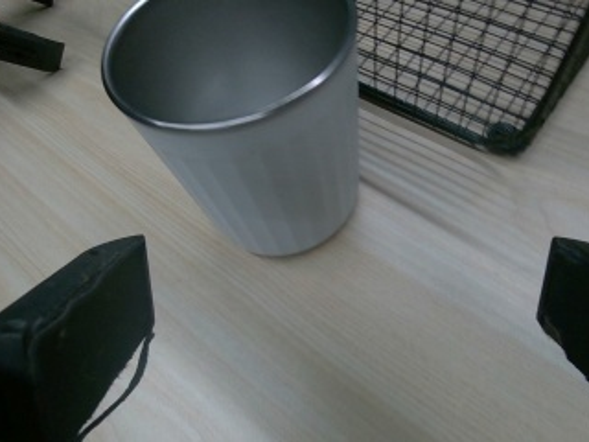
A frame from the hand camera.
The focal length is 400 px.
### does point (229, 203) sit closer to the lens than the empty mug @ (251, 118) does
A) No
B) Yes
A

